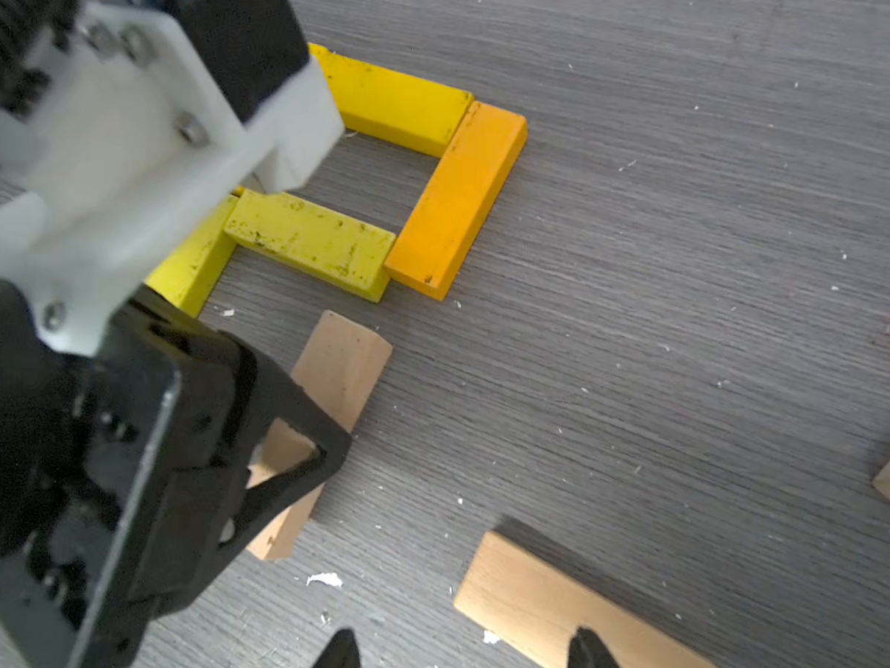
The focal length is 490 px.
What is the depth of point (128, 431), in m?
0.100
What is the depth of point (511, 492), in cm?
20.6
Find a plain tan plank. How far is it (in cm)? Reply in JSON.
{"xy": [520, 597], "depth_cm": 18.0}
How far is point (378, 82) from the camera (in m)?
0.263
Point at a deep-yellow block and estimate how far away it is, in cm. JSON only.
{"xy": [299, 232], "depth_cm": 24.5}
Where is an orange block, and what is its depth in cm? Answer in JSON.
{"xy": [427, 253], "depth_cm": 22.8}
